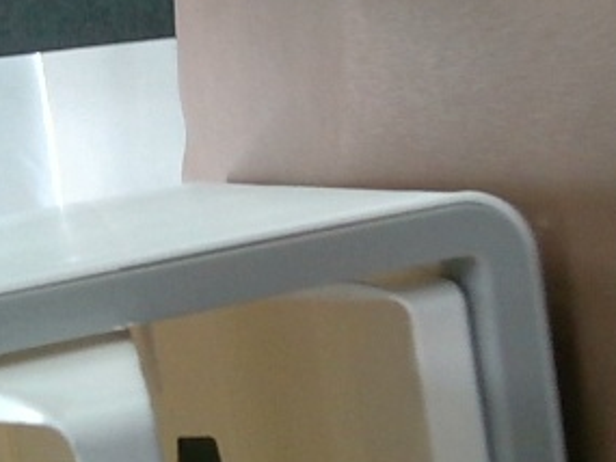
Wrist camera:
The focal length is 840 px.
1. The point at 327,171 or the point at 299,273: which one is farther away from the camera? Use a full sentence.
Between the point at 299,273 and the point at 327,171, the one that lies farther from the camera is the point at 327,171.
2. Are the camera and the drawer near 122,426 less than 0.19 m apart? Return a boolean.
True
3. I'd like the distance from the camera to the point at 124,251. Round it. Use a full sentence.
The point at 124,251 lies at roughly 0.17 m from the camera.
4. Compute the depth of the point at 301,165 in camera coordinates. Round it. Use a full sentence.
In camera coordinates, the point at 301,165 has a depth of 0.35 m.
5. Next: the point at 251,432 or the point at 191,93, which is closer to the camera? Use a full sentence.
Weighing the point at 251,432 against the point at 191,93 for camera distance, the nearer is the point at 251,432.
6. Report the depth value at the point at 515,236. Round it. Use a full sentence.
The point at 515,236 is at a depth of 0.18 m.
